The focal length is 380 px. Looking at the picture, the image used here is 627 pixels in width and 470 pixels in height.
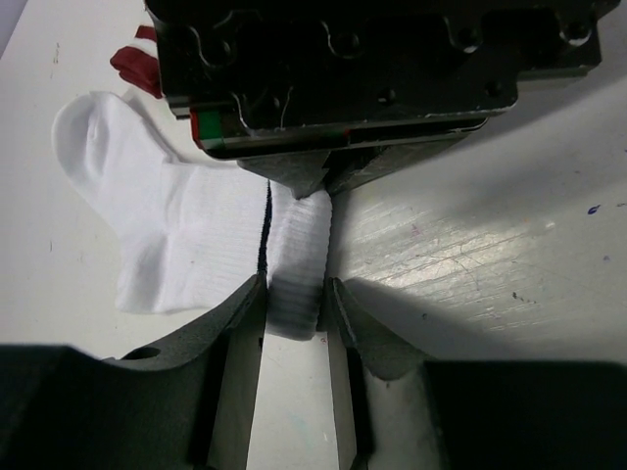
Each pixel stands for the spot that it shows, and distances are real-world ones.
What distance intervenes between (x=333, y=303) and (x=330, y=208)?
0.154ft

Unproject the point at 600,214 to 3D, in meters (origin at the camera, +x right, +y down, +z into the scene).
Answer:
(0.078, -0.006, 0.102)

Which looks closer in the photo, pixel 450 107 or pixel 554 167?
pixel 450 107

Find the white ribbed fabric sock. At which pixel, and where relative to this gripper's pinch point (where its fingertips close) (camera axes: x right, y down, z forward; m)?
(168, 226), offset (-0.082, -0.024, 0.085)

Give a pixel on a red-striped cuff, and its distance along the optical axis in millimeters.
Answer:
(134, 65), 248 millimeters

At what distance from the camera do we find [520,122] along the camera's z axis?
117 millimetres

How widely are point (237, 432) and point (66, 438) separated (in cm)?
6.4

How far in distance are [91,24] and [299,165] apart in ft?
1.27

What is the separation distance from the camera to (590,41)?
2.71 inches

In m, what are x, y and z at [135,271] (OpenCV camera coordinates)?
(-0.103, 0.020, 0.223)

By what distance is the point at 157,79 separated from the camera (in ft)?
0.78

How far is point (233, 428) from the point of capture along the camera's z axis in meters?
0.09

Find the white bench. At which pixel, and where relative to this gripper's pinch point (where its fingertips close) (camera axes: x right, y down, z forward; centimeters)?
[470,245], offset (5.7, -1.5, -2.6)

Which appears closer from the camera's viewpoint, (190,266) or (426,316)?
(426,316)

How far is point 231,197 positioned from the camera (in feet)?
0.64

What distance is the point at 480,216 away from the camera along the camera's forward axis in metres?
0.12

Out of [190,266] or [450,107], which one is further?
[190,266]

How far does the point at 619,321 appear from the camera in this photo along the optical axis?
9.8 cm

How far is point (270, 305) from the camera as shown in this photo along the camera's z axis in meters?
0.15

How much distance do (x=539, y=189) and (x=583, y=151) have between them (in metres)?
0.01
